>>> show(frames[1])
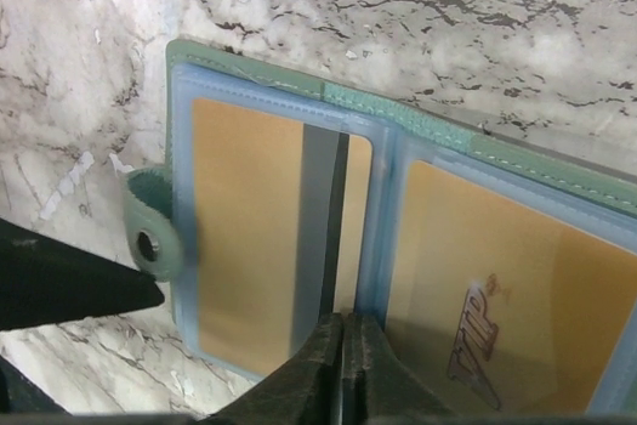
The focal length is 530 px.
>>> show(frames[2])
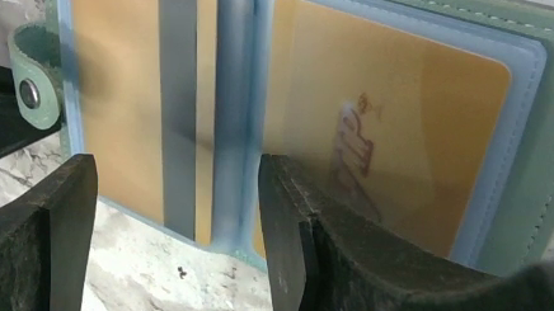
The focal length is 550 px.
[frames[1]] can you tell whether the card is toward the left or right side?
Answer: Right.
